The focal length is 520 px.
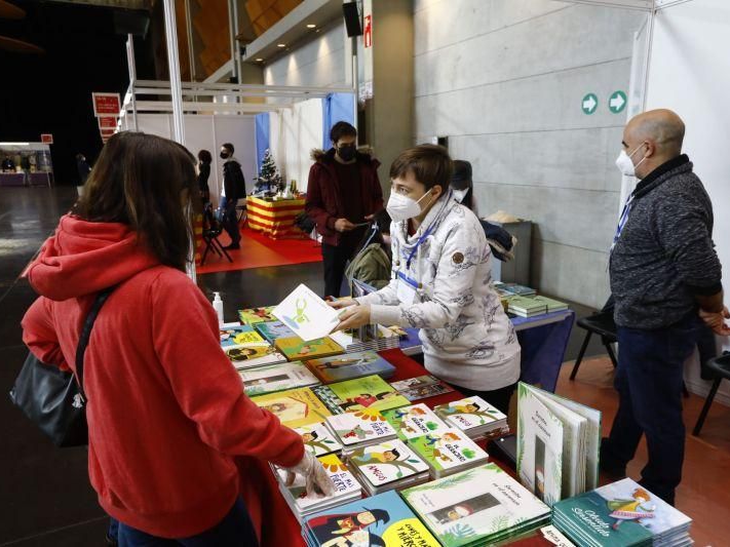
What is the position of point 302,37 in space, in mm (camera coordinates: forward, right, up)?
(10856, -1296, 4886)

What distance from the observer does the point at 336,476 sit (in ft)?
3.90

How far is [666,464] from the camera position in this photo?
2.04 m

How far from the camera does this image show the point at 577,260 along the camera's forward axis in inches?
204

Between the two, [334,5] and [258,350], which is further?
[334,5]

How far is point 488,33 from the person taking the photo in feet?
19.5

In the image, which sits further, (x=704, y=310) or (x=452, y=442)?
(x=704, y=310)

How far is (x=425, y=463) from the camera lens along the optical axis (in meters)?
1.25

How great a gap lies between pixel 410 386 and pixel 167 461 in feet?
2.92

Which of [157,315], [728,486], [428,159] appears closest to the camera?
[157,315]

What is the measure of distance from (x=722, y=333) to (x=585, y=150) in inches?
128

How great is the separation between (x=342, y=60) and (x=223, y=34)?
306 inches

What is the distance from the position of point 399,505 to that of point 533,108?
5.17m

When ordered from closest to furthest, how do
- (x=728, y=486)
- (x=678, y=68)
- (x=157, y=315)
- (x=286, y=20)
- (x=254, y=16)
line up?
(x=157, y=315)
(x=728, y=486)
(x=678, y=68)
(x=286, y=20)
(x=254, y=16)

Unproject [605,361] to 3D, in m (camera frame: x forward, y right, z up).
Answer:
(3.85, 1.77, -0.65)

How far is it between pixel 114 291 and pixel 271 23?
12.2 m

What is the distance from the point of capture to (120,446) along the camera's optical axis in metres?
0.95

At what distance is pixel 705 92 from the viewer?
297 centimetres

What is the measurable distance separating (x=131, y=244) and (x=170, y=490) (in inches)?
18.5

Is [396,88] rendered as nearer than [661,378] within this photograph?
No

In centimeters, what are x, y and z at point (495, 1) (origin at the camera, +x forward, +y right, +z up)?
(576, 143, 299)

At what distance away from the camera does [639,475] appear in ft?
8.16

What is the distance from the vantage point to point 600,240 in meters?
4.89
